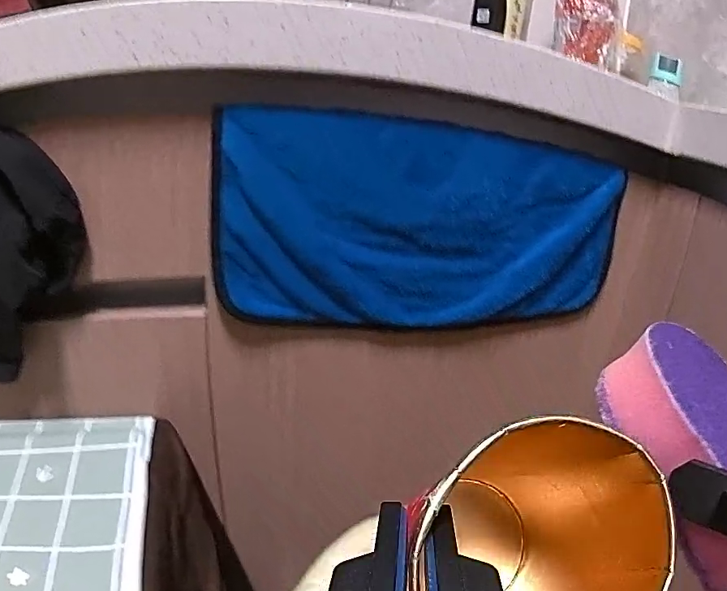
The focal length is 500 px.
Query: I'd like the distance from the camera to the spot at pixel x=152, y=224. (in inches)
Result: 14.0 inches
Query: Can you tell how far the spot at pixel x=256, y=327 is from the camera? (in inches)
Result: 15.9 inches
Query: camera-to-spot at pixel x=89, y=323 minus camera-to-spot at pixel x=247, y=32? (in inches)
Result: 2.5 inches
Query: What's the camera depth reading for the spot at pixel x=483, y=549? (in inches)
Result: 5.4 inches
Query: Camera distance of the spot at pixel x=67, y=515? (in inches)
Result: 11.1 inches
Query: Report the depth value at the spot at pixel x=232, y=355. (in inches)
Result: 16.0 inches
Query: Find the real distance, not the image one, between the spot at pixel x=256, y=327 and the spot at pixel x=483, y=549. (in inches)
Result: 11.8 inches
